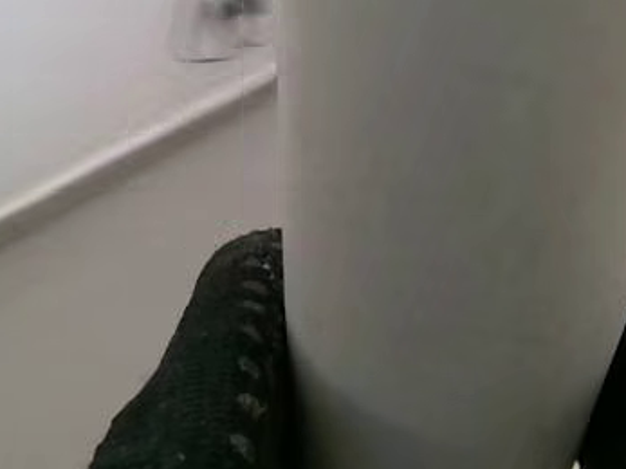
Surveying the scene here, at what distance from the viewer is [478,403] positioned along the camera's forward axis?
63 millimetres

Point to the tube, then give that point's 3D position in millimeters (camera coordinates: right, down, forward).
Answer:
(504, 148), at (14, -6, 52)

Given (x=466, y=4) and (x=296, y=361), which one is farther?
(x=296, y=361)

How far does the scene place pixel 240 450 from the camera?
0.206ft

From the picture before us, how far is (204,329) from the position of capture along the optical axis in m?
0.07

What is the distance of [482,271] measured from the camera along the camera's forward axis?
5.6 cm

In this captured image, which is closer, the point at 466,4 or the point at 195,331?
the point at 466,4

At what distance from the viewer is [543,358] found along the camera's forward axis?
0.06 meters

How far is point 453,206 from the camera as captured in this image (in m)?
0.05

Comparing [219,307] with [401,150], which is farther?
[219,307]

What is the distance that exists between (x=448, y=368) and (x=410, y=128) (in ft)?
0.07

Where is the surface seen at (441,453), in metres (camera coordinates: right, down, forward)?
(0.012, 0.020, 0.067)

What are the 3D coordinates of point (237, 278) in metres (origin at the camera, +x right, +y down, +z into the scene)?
(-0.008, 0.005, 0.078)

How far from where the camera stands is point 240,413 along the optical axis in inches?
2.57

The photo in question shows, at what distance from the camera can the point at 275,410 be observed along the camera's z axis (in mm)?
69

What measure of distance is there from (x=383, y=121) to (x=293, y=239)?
0.01 m

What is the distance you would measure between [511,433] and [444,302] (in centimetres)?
1.7

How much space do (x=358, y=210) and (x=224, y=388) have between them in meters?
0.02
